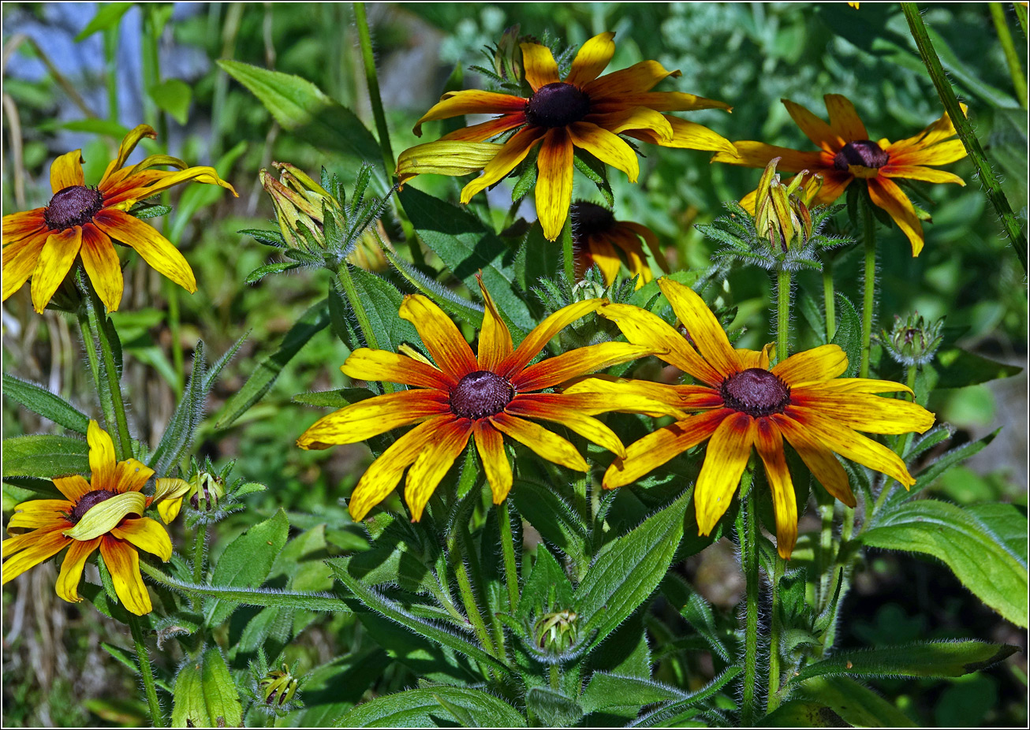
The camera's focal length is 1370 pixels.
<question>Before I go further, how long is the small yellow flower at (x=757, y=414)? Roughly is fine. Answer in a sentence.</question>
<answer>At full length, the small yellow flower at (x=757, y=414) measures close to 9cm.</answer>
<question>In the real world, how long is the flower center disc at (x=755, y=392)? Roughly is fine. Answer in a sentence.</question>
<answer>End to end, the flower center disc at (x=755, y=392) spans about 2cm.</answer>
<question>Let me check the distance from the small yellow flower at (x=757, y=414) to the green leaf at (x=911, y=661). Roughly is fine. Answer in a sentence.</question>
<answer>distance from the small yellow flower at (x=757, y=414) to the green leaf at (x=911, y=661) is roughly 8cm</answer>
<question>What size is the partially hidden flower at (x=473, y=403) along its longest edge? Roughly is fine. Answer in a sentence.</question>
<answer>Along its longest axis, the partially hidden flower at (x=473, y=403) measures 9cm.</answer>
